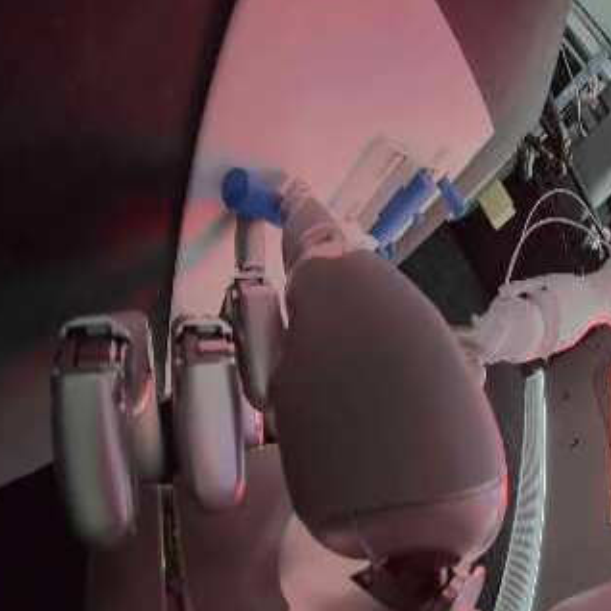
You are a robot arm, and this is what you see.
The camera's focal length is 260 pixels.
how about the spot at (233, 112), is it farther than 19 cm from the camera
No
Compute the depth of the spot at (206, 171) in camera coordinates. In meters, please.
0.091
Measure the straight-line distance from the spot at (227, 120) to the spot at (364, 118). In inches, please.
3.0
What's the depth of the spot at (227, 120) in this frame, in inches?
3.1
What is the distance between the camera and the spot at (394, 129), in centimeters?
14.3
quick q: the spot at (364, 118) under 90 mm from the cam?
No
